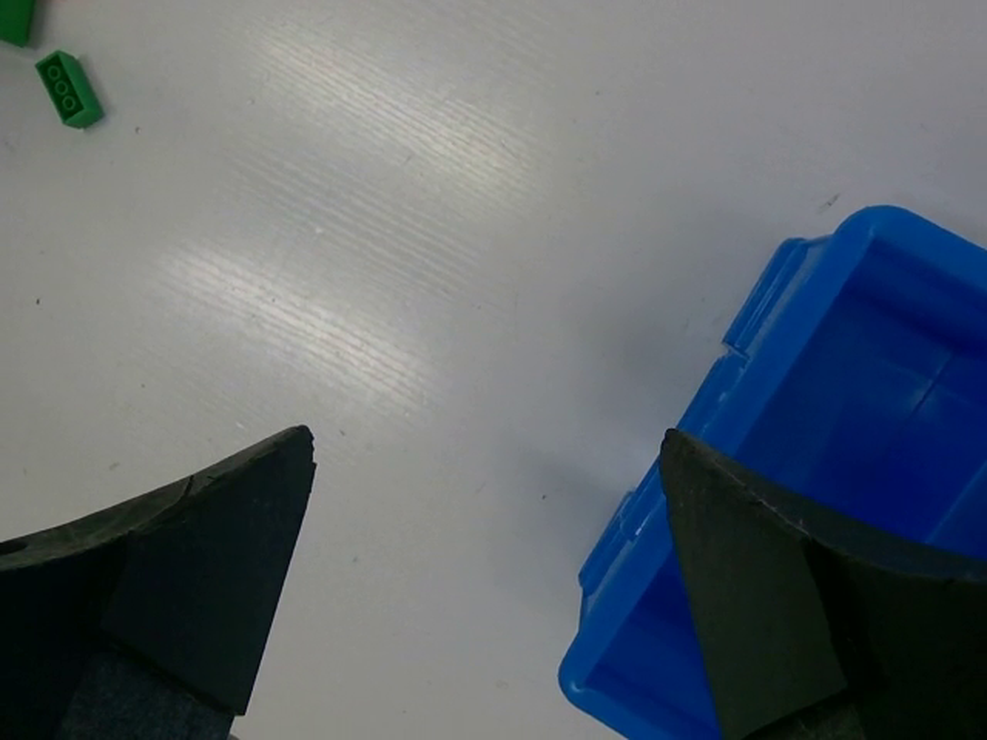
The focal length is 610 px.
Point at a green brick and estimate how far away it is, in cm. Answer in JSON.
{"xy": [59, 70], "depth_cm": 29.3}
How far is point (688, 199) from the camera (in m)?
0.266
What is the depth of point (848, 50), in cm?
24.9
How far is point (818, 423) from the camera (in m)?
0.269
